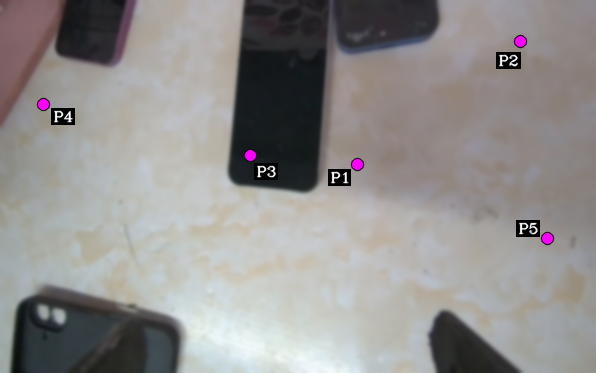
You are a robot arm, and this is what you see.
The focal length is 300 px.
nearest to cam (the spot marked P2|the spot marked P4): the spot marked P2
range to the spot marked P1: 216 millimetres
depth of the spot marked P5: 193 millimetres
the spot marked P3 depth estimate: 223 millimetres
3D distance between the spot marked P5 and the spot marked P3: 200 millimetres
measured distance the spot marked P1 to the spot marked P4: 298 millimetres
